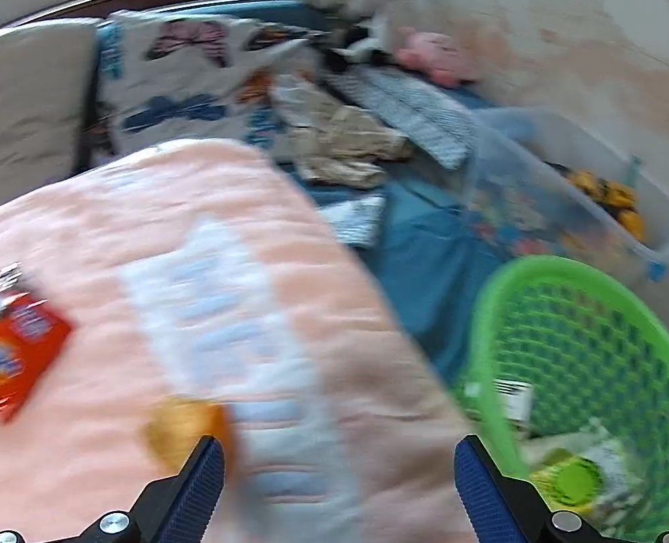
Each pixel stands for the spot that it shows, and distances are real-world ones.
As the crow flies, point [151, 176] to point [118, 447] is 270 millimetres.
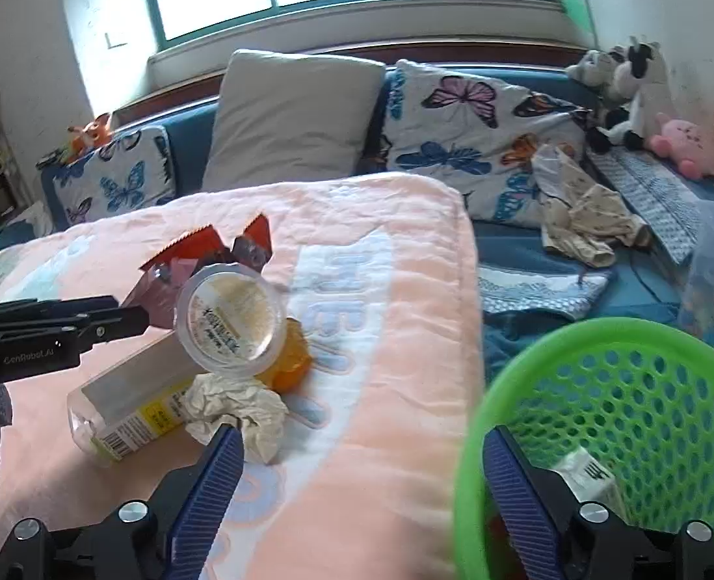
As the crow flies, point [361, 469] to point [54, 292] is 506 millimetres.
